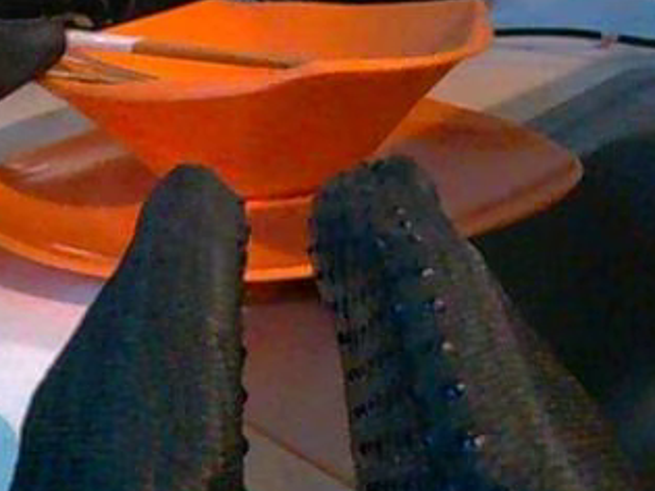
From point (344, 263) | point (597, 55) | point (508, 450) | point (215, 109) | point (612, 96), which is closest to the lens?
point (508, 450)

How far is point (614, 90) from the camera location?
1.534 feet

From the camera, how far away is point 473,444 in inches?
2.55

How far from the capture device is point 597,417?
0.071 meters

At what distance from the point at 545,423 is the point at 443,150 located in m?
0.266

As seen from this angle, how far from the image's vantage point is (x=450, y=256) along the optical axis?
3.12 inches

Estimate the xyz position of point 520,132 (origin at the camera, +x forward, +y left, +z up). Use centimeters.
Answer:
(33.8, -7.5, 4.5)

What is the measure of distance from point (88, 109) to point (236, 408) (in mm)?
228

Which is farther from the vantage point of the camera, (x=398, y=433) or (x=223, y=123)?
(x=223, y=123)

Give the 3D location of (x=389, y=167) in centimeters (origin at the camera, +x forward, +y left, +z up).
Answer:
(9.7, -0.7, 0.9)

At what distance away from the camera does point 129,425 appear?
63mm

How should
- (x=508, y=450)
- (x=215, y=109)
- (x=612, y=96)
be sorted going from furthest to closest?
(x=612, y=96), (x=215, y=109), (x=508, y=450)

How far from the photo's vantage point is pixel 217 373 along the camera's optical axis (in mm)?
70

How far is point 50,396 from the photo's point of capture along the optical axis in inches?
2.67

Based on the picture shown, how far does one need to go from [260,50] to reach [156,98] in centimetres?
16.3

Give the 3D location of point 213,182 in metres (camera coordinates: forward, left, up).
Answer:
(0.102, 0.014, 0.008)

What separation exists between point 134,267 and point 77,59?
0.902 ft

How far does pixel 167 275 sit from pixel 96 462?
0.021m

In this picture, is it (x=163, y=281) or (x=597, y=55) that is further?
(x=597, y=55)

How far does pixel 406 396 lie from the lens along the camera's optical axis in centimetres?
7.2

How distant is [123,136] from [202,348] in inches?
9.07

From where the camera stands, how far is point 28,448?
2.56 inches

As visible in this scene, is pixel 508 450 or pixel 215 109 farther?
pixel 215 109
